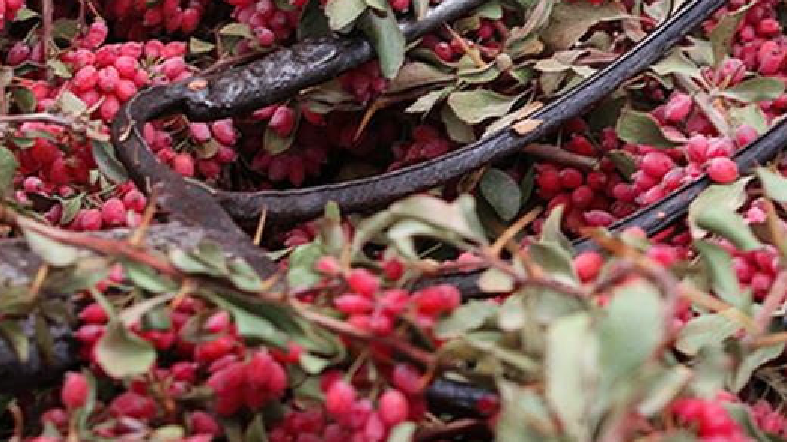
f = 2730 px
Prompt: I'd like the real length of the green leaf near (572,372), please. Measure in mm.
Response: About 30 mm.

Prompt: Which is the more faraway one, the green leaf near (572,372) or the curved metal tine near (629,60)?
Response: I think the curved metal tine.

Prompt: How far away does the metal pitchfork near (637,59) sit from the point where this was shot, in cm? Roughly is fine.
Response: Somewhere near 87 cm.

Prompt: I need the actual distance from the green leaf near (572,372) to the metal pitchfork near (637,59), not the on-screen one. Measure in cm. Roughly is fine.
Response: Just about 22 cm.

